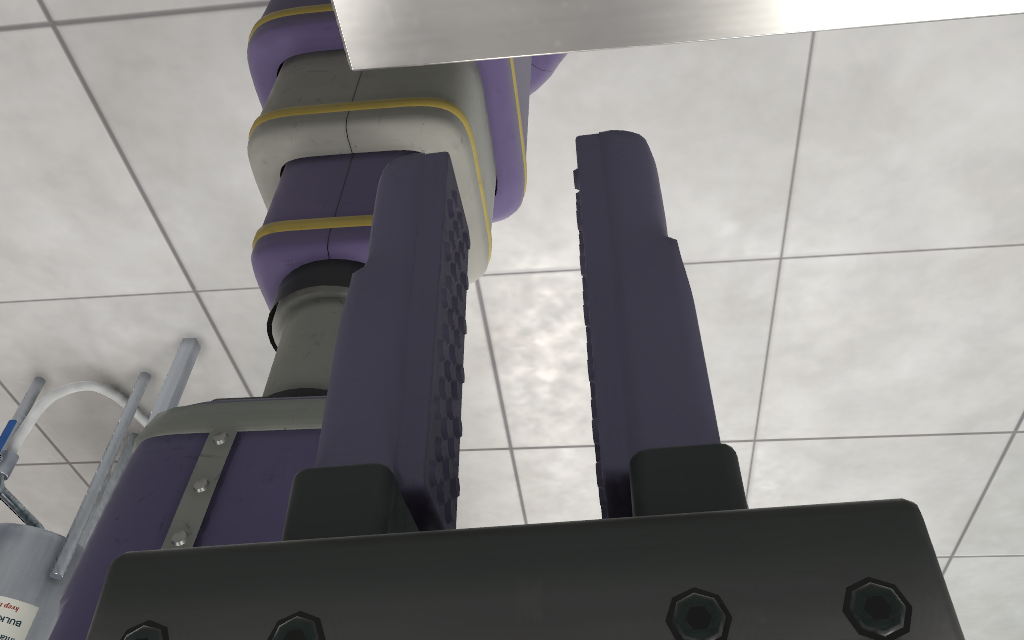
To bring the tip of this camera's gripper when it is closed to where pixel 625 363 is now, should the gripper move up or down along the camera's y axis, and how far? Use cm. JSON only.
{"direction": "down", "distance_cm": 2.5}

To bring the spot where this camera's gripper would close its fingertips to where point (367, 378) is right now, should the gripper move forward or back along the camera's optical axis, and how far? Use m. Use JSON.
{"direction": "back", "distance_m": 0.032}

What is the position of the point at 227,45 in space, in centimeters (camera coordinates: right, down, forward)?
(-46.1, -44.5, 138.5)

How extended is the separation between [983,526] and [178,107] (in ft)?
7.366

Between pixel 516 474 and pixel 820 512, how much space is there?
2209 millimetres

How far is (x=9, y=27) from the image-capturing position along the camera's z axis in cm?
137.9

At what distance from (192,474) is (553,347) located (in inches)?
55.09

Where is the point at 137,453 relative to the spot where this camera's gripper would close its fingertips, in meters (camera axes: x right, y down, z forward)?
(-0.236, 0.104, 0.407)

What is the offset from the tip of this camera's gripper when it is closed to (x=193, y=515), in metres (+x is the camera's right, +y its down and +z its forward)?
(-0.181, 0.131, 0.355)

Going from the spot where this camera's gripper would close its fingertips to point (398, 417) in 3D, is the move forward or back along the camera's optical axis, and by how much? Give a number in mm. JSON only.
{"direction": "back", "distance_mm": 35}

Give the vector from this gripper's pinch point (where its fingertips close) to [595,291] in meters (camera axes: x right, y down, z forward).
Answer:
(0.009, 0.017, -0.027)

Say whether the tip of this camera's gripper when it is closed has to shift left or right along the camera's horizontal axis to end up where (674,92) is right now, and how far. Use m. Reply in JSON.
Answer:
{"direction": "right", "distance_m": 0.267}

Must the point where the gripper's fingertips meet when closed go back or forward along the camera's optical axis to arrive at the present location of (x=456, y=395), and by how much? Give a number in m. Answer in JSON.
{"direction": "back", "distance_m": 0.021}

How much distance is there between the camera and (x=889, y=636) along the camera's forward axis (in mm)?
61

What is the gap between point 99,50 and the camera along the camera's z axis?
1.401 meters

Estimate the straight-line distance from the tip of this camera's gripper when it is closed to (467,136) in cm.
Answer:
63.5

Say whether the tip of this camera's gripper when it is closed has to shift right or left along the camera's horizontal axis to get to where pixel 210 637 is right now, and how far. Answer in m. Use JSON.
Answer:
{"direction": "left", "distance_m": 0.025}

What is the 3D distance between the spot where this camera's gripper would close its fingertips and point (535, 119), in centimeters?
137.0

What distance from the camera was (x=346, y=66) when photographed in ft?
2.607

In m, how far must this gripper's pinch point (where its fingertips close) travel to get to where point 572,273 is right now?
1.592
